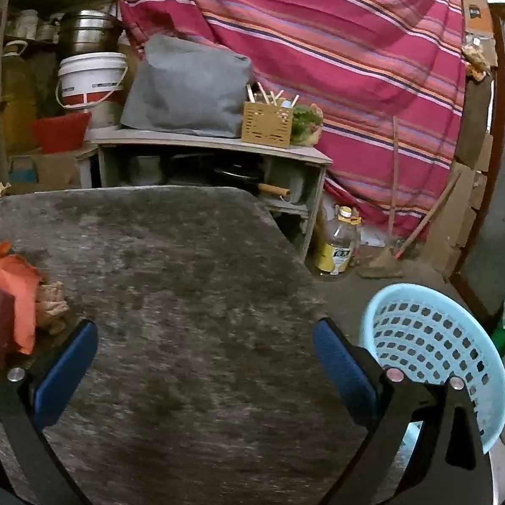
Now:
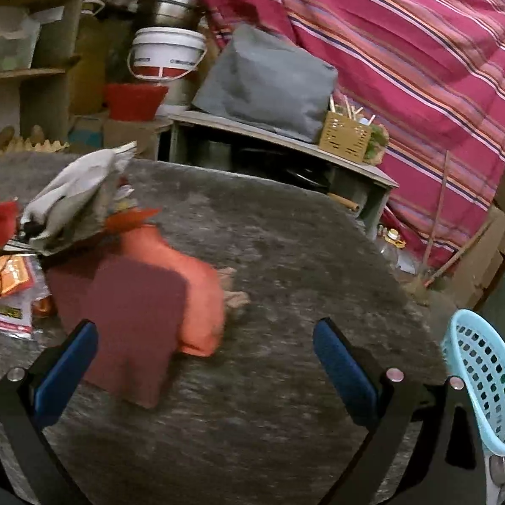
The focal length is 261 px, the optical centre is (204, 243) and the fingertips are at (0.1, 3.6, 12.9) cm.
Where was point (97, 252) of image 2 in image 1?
out of view
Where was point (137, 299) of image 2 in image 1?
out of view
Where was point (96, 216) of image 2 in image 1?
out of view
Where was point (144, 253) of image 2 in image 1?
out of view
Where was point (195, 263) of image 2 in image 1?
[24, 280]
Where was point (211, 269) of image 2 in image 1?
[33, 284]
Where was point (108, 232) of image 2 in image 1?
out of view
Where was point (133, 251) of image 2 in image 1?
out of view
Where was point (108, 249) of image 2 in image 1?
out of view
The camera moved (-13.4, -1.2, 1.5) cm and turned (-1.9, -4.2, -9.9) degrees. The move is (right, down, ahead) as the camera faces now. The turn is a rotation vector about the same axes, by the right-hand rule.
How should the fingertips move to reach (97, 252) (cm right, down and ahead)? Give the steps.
Match in image 1: out of view, so can't triangulate
Estimated depth: about 17.2 cm
Right of the camera: about -7.4 cm
Down from the camera: about 0.6 cm
From the fingertips = (right, down, depth) - fingertips = (-7.4, 0.6, 17.2) - (0.1, 3.6, 12.9) = (-7.5, -3.0, 4.3) cm
Between the fingers? no
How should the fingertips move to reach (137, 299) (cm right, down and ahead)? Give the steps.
Match in image 1: out of view, so can't triangulate
Estimated depth: about 14.9 cm
Right of the camera: about -4.0 cm
Down from the camera: about 3.4 cm
From the fingertips = (right, down, depth) - fingertips = (-4.0, 3.4, 14.9) - (0.1, 3.6, 12.9) = (-4.1, -0.2, 2.0) cm
Between the fingers? no
